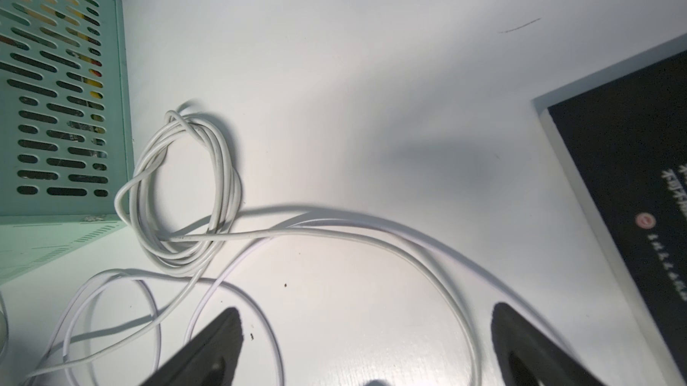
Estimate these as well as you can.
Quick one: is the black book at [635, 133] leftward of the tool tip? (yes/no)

no

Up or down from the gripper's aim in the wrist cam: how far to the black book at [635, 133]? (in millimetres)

up by 48 millimetres

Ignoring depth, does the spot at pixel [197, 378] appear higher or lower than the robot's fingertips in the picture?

lower

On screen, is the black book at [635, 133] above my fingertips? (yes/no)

yes

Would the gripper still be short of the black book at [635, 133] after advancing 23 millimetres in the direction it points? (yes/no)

yes

